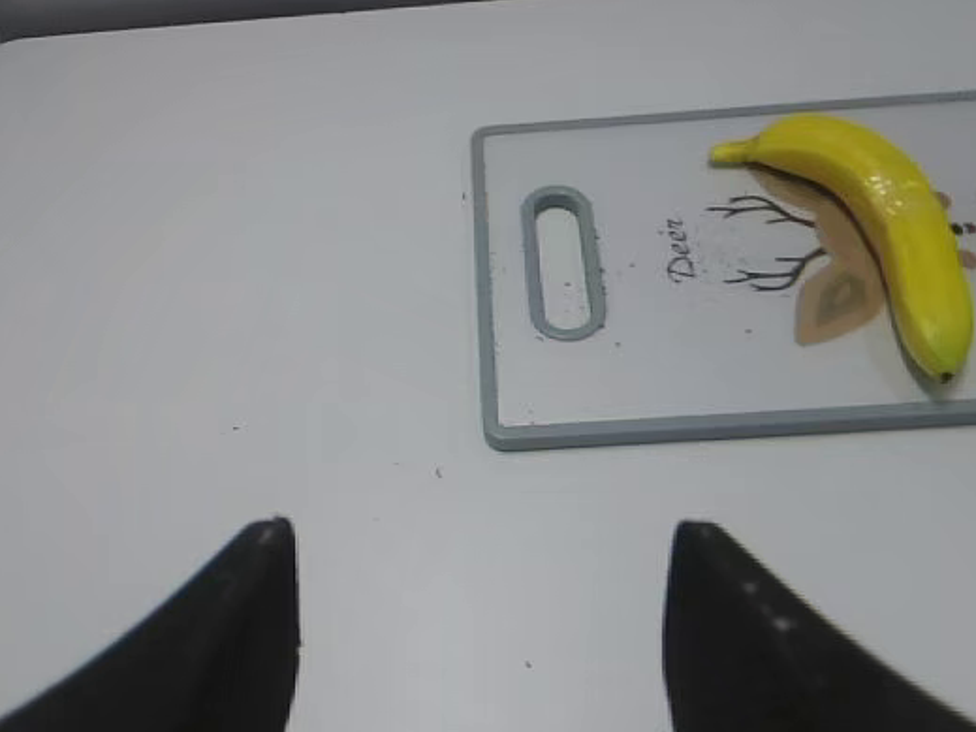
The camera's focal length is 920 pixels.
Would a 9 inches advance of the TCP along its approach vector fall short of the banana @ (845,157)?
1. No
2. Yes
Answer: 2.
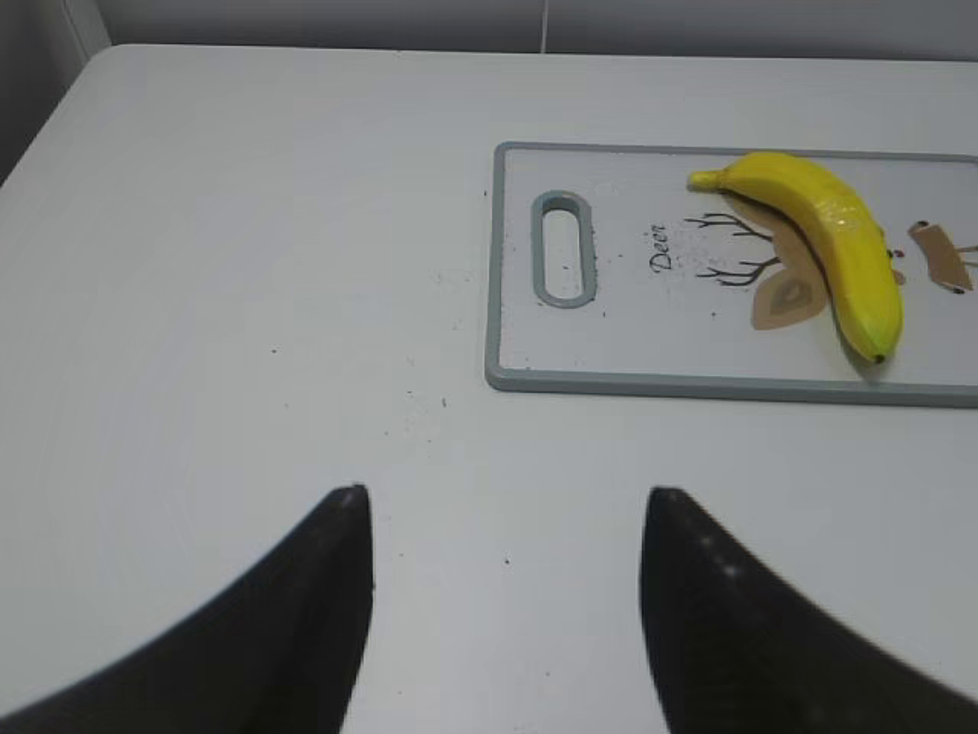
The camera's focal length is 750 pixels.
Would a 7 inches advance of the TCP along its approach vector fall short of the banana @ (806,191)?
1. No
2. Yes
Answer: 2.
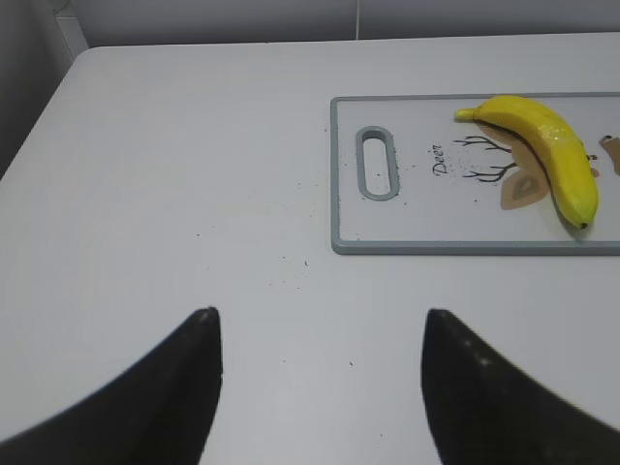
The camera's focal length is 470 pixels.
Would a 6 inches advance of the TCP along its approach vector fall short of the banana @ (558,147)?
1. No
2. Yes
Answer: 2.
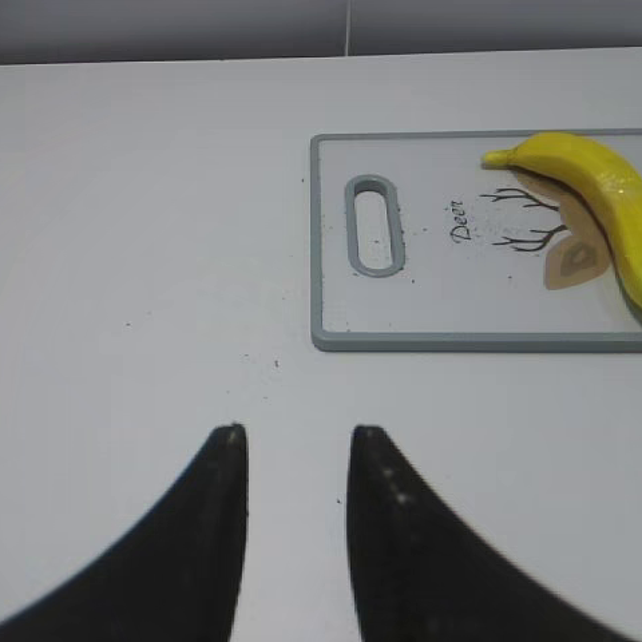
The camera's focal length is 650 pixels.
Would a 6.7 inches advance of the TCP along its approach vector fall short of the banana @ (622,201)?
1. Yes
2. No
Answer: 1.
